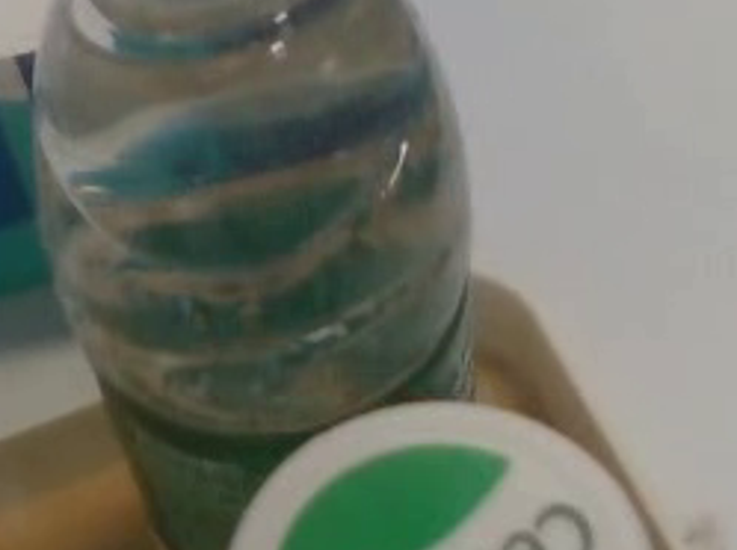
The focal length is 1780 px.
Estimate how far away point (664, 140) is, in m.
0.387
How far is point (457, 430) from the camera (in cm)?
14.7
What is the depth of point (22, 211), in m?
0.372
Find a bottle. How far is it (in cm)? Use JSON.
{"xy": [253, 170], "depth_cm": 22.0}
